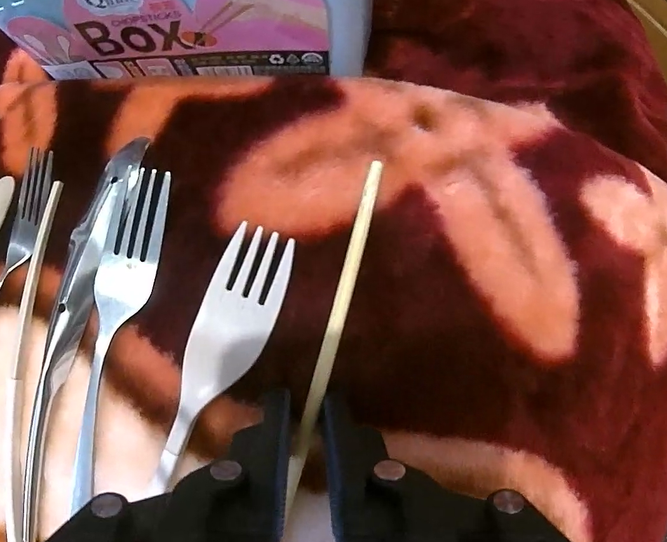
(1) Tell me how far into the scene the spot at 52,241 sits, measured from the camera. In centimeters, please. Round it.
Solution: Approximately 13 cm
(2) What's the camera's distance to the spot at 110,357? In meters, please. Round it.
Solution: Approximately 0.12 m
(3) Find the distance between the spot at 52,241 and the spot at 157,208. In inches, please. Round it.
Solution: Approximately 2 in
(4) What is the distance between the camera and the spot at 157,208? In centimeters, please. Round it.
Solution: Approximately 13 cm
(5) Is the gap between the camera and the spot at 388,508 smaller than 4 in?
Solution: Yes
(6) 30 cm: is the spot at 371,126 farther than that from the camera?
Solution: No
